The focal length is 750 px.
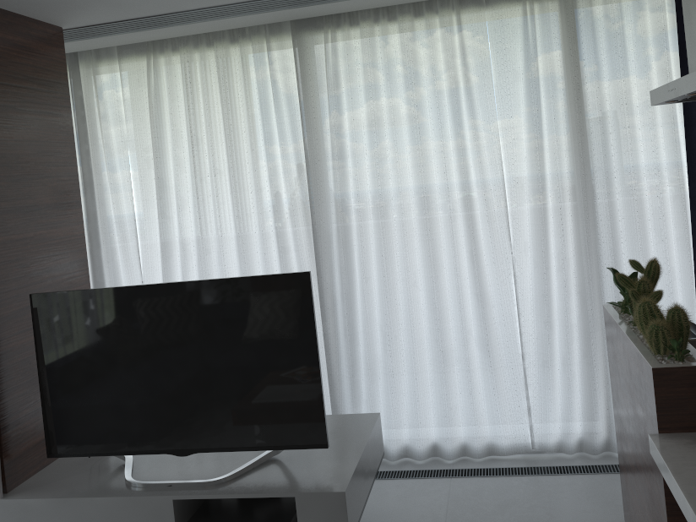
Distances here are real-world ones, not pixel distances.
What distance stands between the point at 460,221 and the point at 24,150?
7.43ft

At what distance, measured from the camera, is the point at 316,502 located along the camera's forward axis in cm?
285

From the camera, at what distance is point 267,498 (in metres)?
3.14

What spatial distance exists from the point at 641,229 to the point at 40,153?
3039 millimetres

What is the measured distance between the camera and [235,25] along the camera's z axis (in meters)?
4.07

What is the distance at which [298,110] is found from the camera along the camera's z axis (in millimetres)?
4250

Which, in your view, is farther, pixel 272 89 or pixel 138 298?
pixel 272 89

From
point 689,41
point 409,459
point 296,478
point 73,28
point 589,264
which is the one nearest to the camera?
point 689,41

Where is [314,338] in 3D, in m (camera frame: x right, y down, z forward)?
(-0.13, 0.30, 2.99)

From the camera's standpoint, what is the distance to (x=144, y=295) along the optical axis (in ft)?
10.2

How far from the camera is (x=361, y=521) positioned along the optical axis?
3711 mm

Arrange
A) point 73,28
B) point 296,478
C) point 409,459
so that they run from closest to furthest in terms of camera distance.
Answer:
1. point 296,478
2. point 73,28
3. point 409,459

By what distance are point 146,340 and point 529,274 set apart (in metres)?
2.10

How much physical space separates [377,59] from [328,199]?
845 mm

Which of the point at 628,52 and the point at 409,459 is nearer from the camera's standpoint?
the point at 628,52

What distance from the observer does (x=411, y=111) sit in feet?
13.3

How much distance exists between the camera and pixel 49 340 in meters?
3.21

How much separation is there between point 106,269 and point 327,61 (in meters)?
1.83

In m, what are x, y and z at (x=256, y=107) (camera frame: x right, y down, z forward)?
(-0.54, -0.90, 4.32)

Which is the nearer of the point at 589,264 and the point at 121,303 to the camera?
the point at 121,303

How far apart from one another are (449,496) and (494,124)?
194 cm

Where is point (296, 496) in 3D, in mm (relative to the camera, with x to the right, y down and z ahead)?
(-189, 862, 2861)

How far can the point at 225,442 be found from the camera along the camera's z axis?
123 inches
